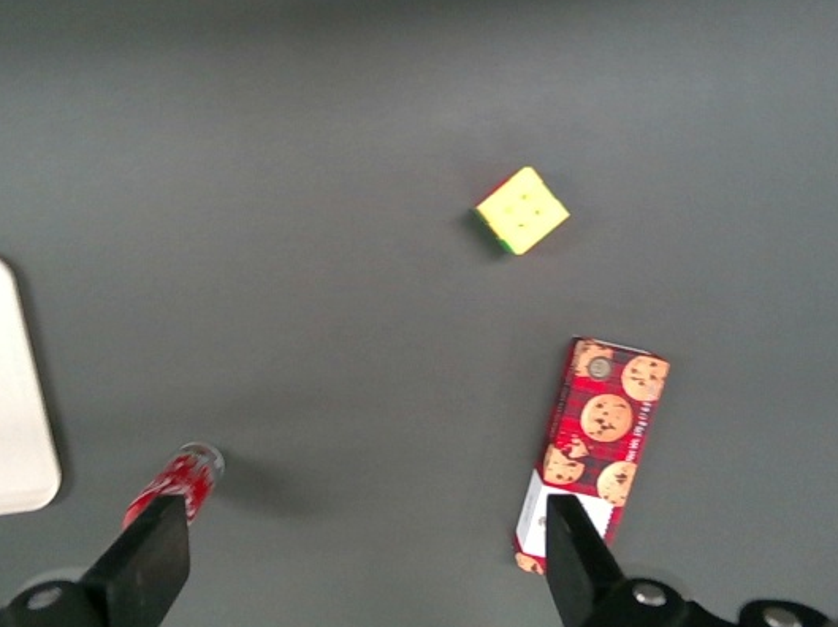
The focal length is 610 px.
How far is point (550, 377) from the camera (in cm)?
61.3
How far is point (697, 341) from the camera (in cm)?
60.8
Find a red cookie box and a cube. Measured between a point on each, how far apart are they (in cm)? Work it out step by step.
Red cookie box: at (610, 383), depth ≈ 57.3 cm
Cube: at (520, 209), depth ≈ 53.2 cm
Offset in the image plane ≈ 18.3 cm
Depth offset = 57.3 − 53.2 = 4.1 cm
Distance = √(offset in the image plane² + depth offset²) = √(18.3² + 4.1²) = 18.8 cm
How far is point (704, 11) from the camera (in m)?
0.560
